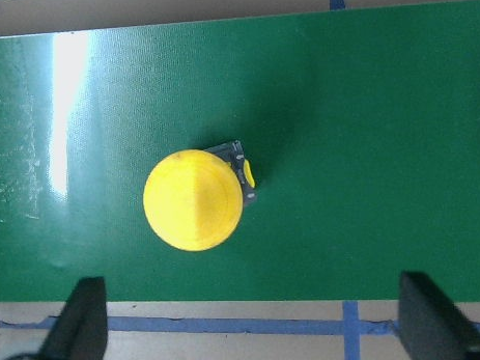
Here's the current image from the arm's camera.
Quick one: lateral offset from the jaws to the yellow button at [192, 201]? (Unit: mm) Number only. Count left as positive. +21
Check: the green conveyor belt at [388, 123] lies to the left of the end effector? No
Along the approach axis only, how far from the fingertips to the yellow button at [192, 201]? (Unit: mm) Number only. 42
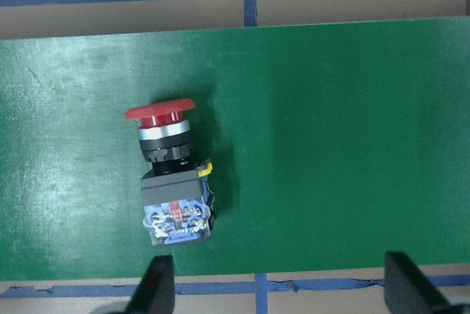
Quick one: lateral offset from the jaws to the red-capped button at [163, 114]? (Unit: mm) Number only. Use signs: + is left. +60
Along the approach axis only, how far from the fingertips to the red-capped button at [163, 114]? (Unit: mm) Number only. 51
